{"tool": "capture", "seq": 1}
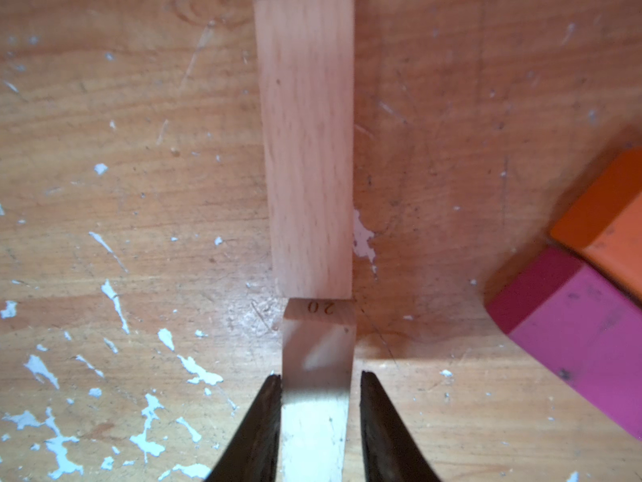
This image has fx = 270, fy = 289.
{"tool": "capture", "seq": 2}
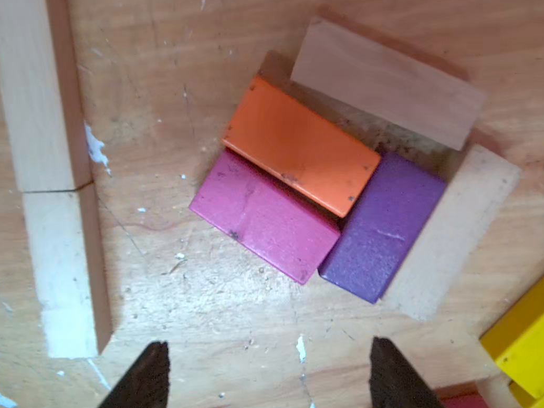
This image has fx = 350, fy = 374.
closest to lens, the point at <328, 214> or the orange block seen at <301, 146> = the orange block seen at <301, 146>
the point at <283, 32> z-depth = 0.144 meters
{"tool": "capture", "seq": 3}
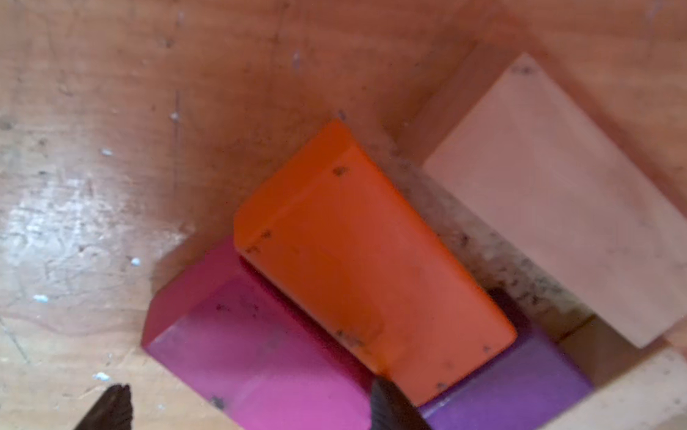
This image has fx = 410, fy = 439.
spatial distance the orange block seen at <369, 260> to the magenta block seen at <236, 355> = 0.034 meters
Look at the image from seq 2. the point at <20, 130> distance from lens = 0.143 meters
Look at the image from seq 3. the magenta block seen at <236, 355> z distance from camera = 0.087 meters
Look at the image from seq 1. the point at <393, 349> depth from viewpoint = 0.106 meters
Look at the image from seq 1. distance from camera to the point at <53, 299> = 0.116 meters
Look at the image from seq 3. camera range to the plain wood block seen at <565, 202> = 0.091 meters
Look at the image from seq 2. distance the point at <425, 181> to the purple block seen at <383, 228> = 0.025 meters
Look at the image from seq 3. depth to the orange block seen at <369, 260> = 0.084 meters
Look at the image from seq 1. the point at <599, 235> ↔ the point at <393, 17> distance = 0.079 meters
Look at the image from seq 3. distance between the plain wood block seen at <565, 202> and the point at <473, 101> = 0.029 meters
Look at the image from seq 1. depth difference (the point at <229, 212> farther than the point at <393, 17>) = 0.022 meters
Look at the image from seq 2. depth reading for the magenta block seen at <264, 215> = 0.153 meters
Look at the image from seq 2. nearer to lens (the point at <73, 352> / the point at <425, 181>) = the point at <425, 181>
